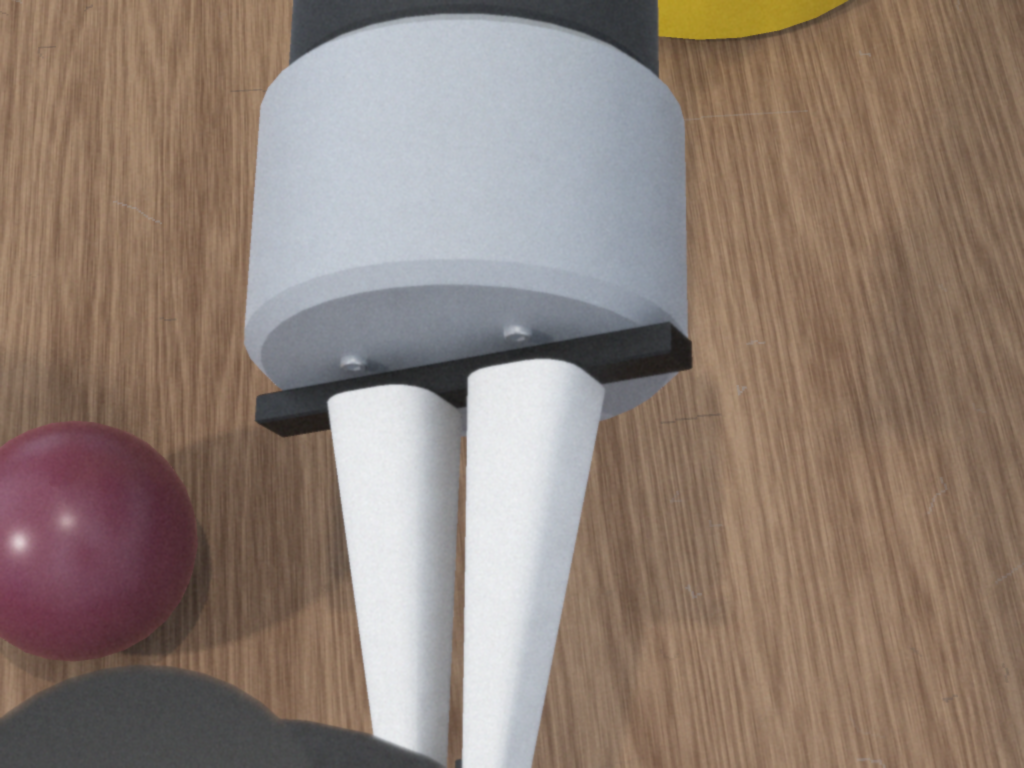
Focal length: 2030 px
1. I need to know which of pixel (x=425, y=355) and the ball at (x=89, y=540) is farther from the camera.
The ball at (x=89, y=540).
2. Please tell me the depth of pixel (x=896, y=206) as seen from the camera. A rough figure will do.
575 mm.
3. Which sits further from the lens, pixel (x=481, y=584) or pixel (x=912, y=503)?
Pixel (x=912, y=503).
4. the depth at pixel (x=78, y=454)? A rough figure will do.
463 mm.
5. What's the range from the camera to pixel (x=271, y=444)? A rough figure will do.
529 mm.
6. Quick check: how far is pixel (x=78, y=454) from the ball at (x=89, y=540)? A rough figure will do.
21 mm.
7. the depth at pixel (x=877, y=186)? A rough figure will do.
578 mm.
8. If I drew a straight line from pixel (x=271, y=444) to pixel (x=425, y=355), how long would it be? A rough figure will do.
166 mm.
